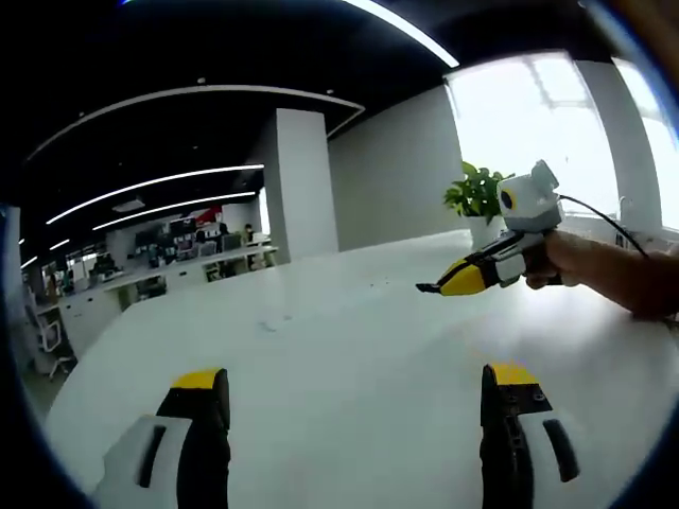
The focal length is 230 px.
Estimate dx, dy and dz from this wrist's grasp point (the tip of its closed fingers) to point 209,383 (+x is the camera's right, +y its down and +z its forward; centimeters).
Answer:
(-6.1, 0.3, -4.8)

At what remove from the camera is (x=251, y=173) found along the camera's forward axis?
14.863 ft

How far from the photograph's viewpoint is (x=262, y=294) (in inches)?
20.37

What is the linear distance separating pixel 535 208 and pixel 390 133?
287.2 cm

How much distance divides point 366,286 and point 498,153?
2.237 meters

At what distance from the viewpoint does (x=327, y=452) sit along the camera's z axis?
0.115 metres

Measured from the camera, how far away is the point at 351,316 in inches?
13.64

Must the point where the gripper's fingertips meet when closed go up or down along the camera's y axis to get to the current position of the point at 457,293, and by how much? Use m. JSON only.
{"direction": "up", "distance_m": 0.021}

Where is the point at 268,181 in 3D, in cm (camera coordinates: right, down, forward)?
(-100.7, -105.0, 254.3)

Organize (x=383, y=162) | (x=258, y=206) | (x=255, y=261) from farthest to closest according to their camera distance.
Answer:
(x=258, y=206) → (x=255, y=261) → (x=383, y=162)

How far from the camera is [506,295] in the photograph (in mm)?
324

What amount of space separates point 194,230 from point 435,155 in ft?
14.040

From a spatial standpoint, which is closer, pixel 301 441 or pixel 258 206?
pixel 301 441

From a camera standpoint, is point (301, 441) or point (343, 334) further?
point (343, 334)

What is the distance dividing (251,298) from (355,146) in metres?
3.118

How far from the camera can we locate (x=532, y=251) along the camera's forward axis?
0.185m

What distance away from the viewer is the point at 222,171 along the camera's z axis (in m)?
3.953

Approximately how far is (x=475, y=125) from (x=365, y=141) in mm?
1574

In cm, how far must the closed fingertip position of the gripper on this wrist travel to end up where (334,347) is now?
14.6

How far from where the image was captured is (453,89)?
1783 mm

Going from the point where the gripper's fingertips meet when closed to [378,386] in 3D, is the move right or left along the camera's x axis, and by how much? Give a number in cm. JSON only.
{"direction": "right", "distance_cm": 2.9}

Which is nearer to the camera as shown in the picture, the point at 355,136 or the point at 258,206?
the point at 355,136

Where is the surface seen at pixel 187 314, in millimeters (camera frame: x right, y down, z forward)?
(-371, 111, 406)

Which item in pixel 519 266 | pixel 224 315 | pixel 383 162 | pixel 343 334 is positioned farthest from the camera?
pixel 383 162

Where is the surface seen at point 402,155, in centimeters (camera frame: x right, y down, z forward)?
(65.4, -136.1, 247.5)

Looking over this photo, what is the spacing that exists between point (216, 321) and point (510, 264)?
466 millimetres

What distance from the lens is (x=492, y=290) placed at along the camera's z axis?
1.180 ft
